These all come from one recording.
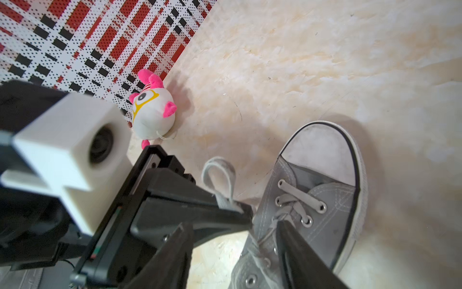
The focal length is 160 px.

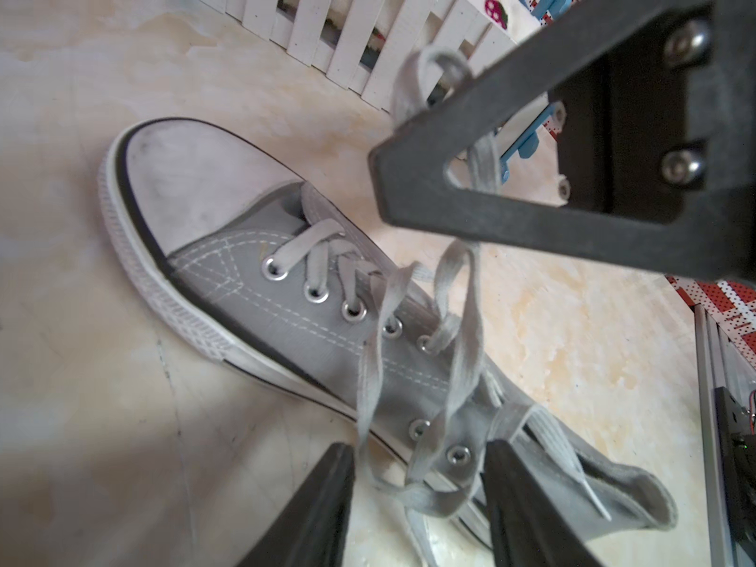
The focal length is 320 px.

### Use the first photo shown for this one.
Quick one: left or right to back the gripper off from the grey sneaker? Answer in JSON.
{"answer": "left"}

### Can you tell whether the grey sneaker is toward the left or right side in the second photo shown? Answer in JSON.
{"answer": "left"}

